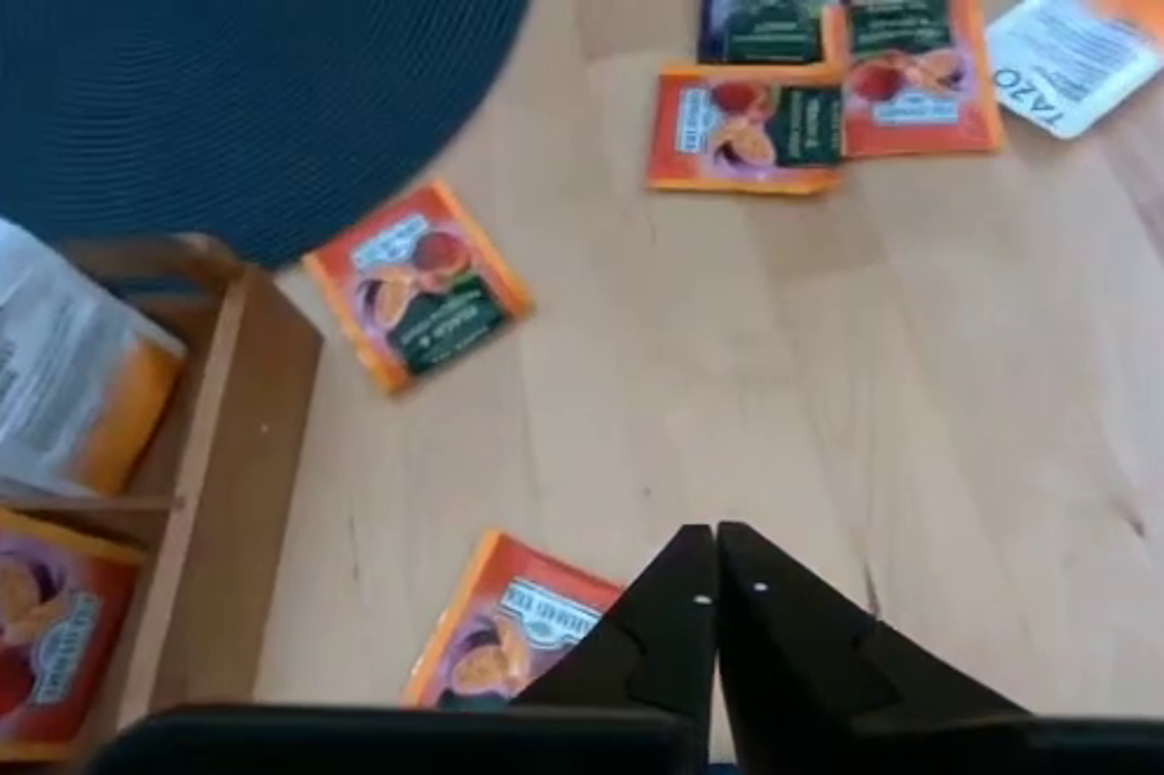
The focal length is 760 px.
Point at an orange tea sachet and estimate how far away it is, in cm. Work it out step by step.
Location: (420, 284)
Edge pixels: (344, 329), (487, 239)
Size in the image = √((487 - 344)² + (329 - 239)²) = 169 px
Actual size ≈ 6.4 cm
Distance from the camera = focal length × actual size / size in the image = 760 × 6.4 / 169 = 28.8 cm
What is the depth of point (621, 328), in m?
0.28
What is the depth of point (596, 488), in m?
0.26
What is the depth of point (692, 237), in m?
0.29
